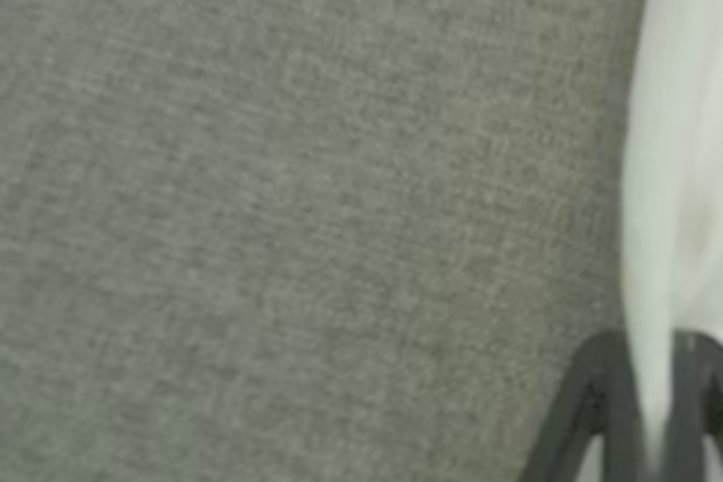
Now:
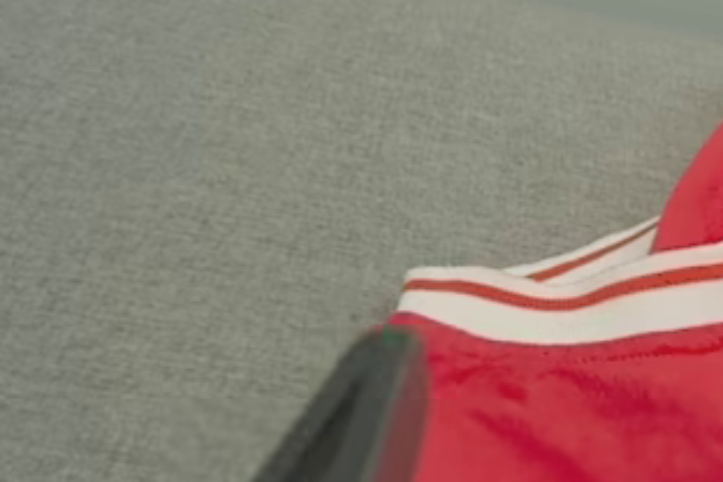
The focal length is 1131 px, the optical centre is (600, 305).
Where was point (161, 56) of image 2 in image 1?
out of view
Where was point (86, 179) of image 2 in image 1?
out of view
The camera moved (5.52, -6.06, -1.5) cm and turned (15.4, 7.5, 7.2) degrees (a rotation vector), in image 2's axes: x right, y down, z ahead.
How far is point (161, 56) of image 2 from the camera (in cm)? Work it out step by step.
Match in image 1: out of view, so can't triangulate
Depth by eye ≈ 31.3 cm
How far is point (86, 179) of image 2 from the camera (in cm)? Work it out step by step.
Match in image 1: out of view, so can't triangulate
Depth by eye ≈ 26.2 cm
